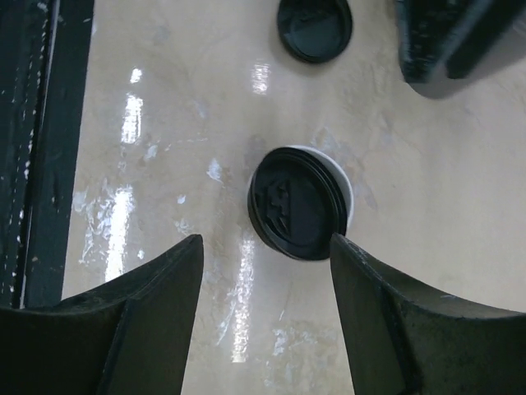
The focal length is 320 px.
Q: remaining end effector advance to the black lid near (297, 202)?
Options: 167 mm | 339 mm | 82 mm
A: 82 mm
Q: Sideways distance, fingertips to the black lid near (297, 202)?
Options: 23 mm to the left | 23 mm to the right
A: 23 mm to the right
